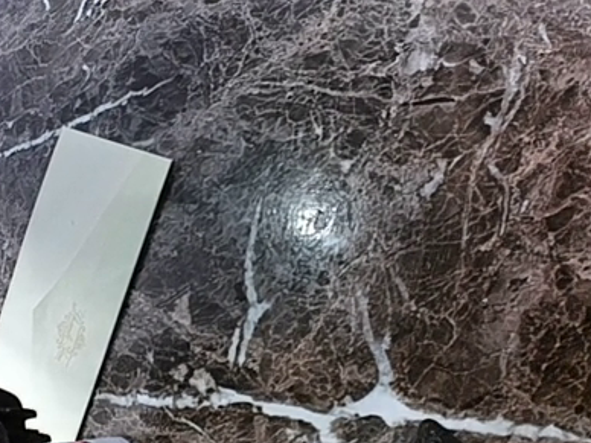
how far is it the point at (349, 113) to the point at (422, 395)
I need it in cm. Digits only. 11.4
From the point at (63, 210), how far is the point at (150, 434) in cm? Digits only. 14.2
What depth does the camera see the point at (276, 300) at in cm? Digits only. 21.4
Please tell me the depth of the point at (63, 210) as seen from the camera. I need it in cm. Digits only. 28.9
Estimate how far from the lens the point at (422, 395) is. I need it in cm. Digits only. 17.7
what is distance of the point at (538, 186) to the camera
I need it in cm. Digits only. 17.1
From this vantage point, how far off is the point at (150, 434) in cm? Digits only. 23.1
